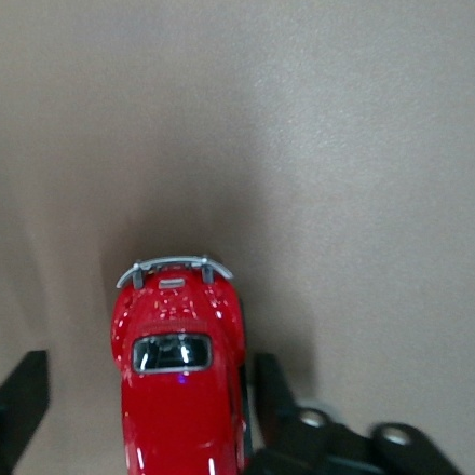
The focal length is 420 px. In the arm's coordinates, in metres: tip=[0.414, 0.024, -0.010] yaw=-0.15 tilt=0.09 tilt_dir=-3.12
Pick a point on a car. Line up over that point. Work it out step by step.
Car: pixel (176, 323)
Spot straight below the gripper: (155, 369)
Offset right in the picture: about 0.011 m
Offset up in the picture: about 0.032 m
Picture right, in the arm's axes = (cos(yaw), sin(yaw)) = (cos(-0.15), sin(-0.15)) = (0.989, -0.149)
Picture up, in the arm's axes = (-sin(yaw), cos(yaw)) = (0.149, 0.989)
Move = offset right * picture right + offset up * picture up = 0.011 * (0.989, -0.149) + 0.032 * (0.149, 0.989) = (0.016, 0.030) m
New position = tip + move = (0.414, 0.024) + (0.016, 0.030) = (0.430, 0.054) m
Length of the move = sqrt(0.016^2 + 0.030^2) = 0.034 m
Already lined up (within 0.02 m)? 0.034 >= 0.02, so no
